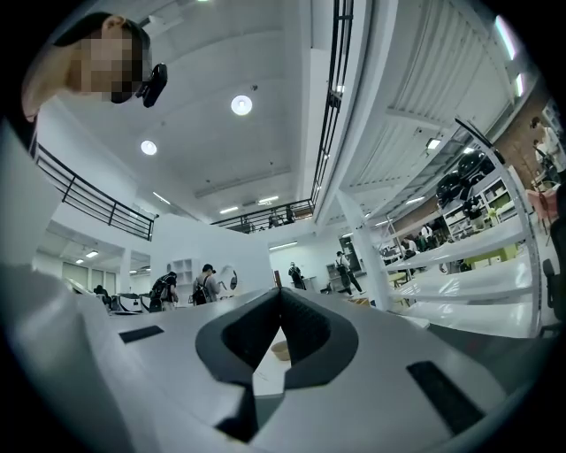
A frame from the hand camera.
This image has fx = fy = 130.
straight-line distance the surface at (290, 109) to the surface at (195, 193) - 6.30 meters
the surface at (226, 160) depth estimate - 5.37 meters
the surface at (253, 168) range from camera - 6.21 meters
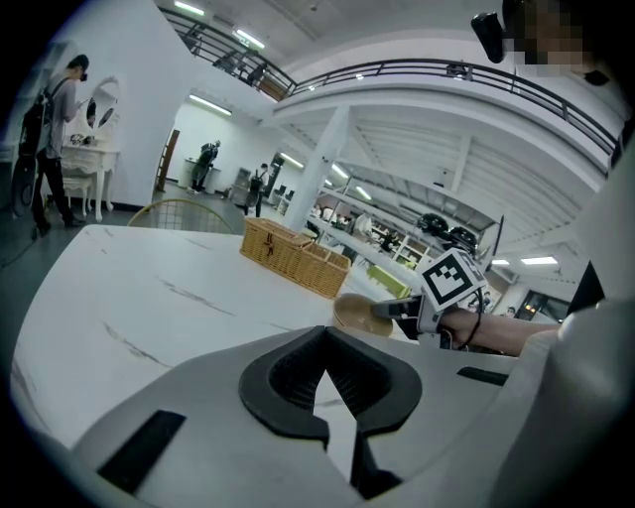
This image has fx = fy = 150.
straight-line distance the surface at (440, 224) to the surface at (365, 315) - 1.34 meters
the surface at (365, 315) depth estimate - 0.28 meters
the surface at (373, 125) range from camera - 2.04 meters
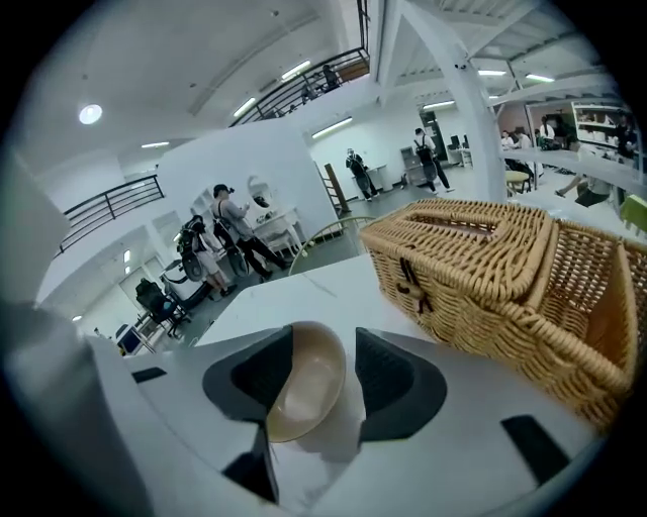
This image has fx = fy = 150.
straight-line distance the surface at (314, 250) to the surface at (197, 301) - 2.85 meters
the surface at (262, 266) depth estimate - 2.29 meters
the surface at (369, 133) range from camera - 3.61 meters
